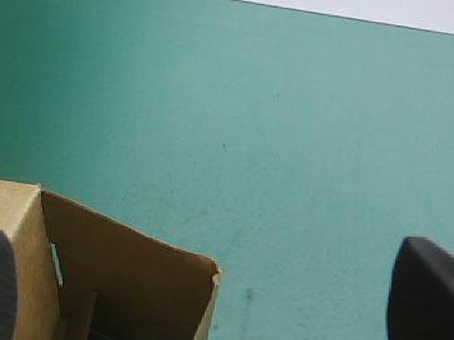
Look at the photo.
What advance is still needed to bring the fingertips level with the box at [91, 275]? Roughly is fine.
=> Around 25 cm forward.
sideways move needed to align with the box? Roughly is fine.
=> That's 7 cm left.
